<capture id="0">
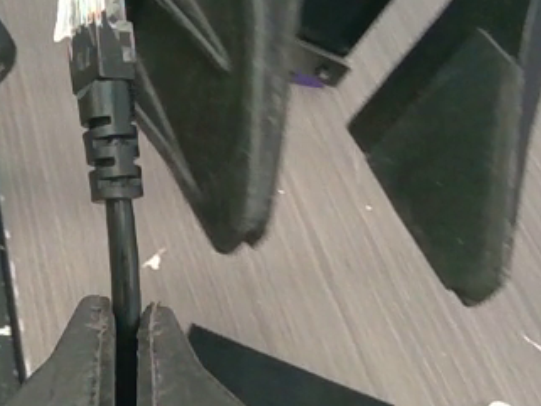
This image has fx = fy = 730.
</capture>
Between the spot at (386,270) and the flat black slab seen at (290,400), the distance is 16 centimetres.
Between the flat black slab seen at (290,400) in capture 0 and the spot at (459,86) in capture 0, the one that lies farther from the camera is the flat black slab seen at (290,400) in capture 0.
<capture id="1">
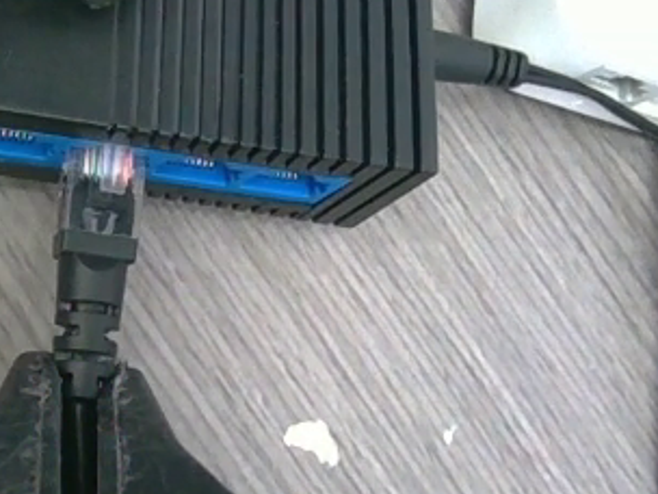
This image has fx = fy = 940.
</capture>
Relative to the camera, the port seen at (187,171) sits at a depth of 14 centimetres.
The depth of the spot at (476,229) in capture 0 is 19 centimetres.
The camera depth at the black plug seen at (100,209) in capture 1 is 13 centimetres.
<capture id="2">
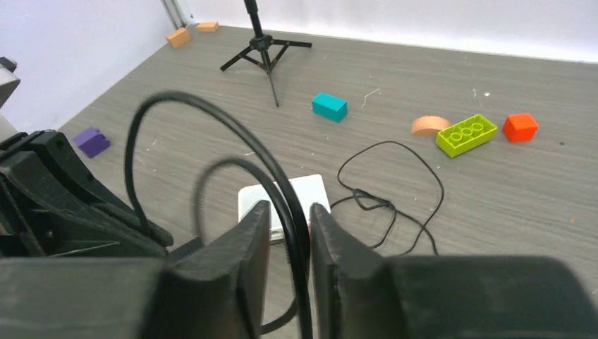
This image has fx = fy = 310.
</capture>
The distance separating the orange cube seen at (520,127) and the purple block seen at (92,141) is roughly 63 centimetres.
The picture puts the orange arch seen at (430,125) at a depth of 41 centimetres.
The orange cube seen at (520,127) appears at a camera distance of 37 centimetres.
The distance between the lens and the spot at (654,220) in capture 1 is 21 centimetres.
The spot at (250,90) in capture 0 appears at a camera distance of 14 centimetres.
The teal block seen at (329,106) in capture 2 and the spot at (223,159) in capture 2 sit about 17 centimetres from each other.
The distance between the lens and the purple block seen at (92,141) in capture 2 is 51 centimetres.
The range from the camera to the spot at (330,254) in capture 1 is 17 centimetres.
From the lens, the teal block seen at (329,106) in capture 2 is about 45 centimetres away.
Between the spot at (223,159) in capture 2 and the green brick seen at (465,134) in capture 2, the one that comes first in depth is the green brick seen at (465,134) in capture 2.
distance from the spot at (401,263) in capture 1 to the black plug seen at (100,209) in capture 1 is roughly 7 centimetres
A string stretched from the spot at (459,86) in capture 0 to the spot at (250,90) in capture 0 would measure 9 centimetres.
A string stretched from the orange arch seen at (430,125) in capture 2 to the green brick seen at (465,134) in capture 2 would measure 5 centimetres.
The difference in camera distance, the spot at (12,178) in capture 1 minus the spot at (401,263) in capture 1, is -3 centimetres.
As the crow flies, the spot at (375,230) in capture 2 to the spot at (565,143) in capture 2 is 26 centimetres.
